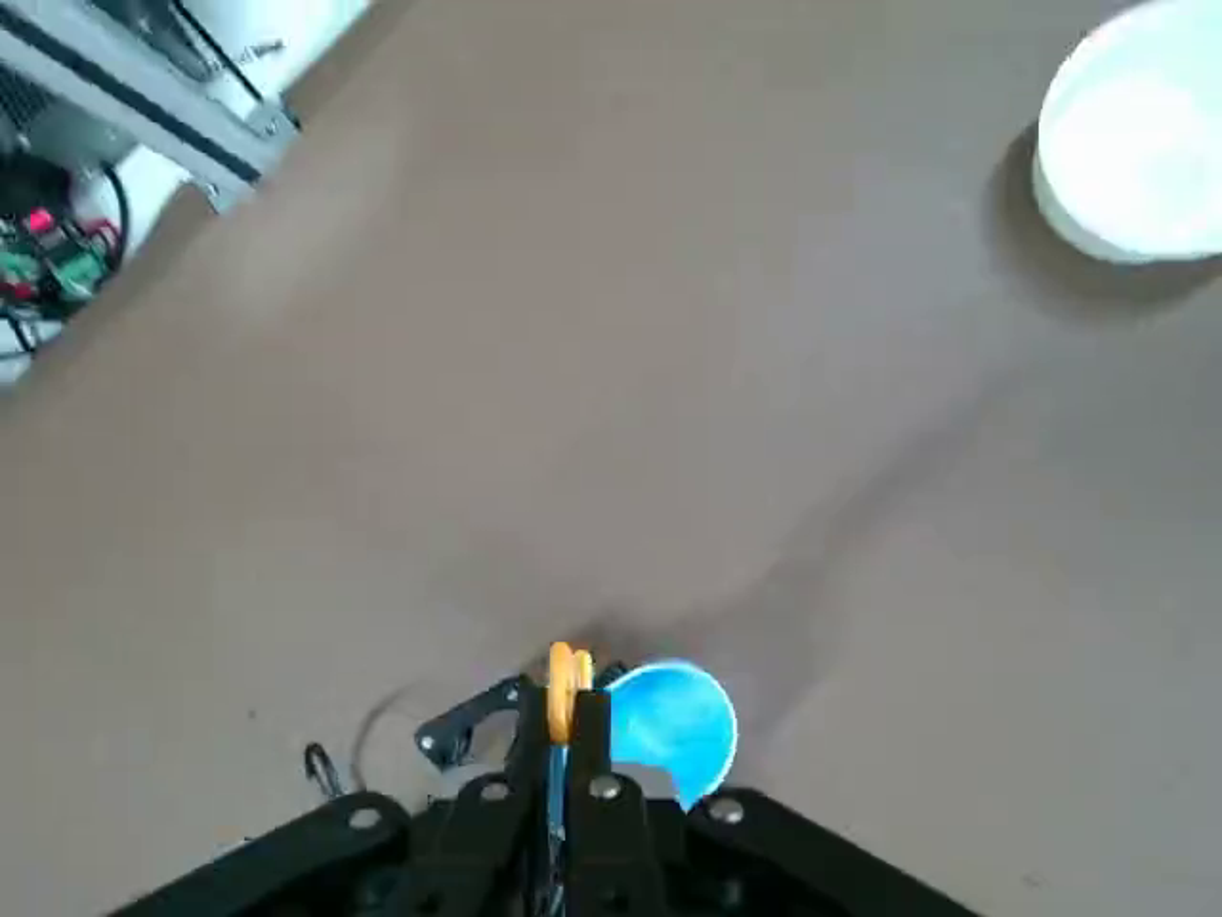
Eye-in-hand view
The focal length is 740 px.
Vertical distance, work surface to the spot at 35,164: 2.8cm
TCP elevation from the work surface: 26.7cm
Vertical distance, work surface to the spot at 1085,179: 1.5cm
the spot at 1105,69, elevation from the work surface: 3.8cm
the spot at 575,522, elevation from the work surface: 0.0cm
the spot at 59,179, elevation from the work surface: 1.5cm
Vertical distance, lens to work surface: 42.0cm
